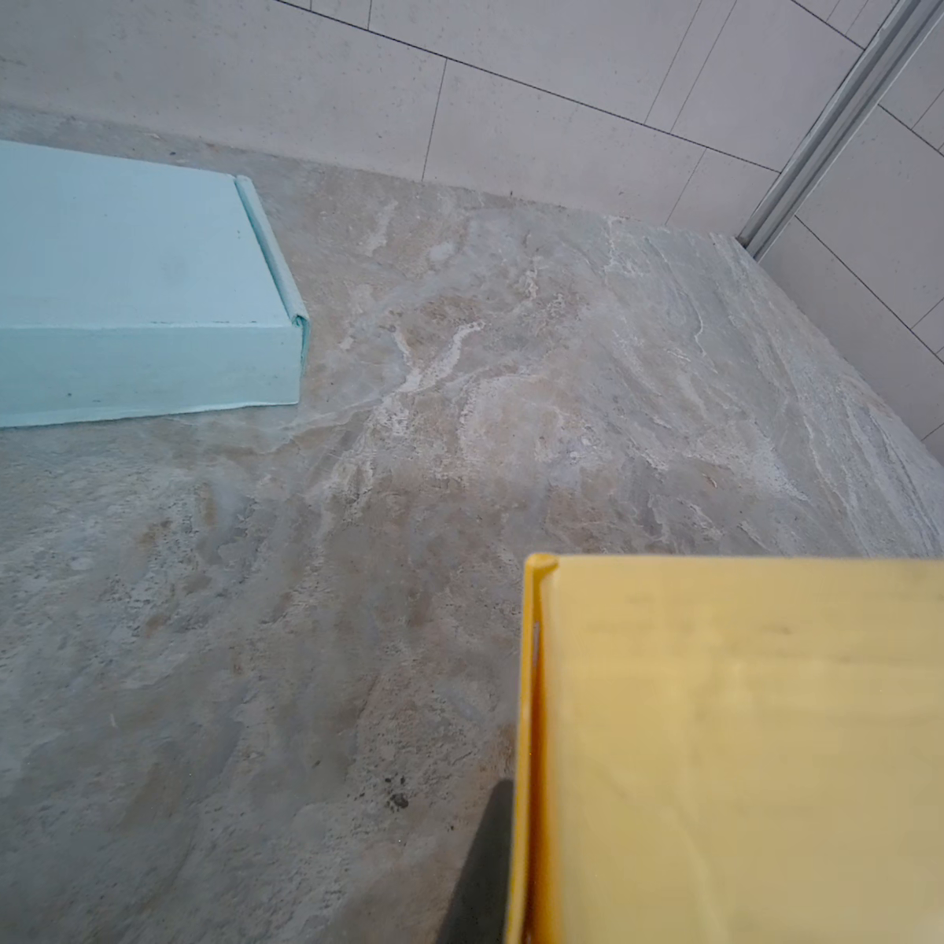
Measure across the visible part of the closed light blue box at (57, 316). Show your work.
Actual size: about 11.2 cm
Edges: (57, 149), (57, 424)
Apparent size = 424 - 149 = 275 px
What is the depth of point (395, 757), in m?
0.184
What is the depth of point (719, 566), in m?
0.067
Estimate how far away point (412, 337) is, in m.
0.312
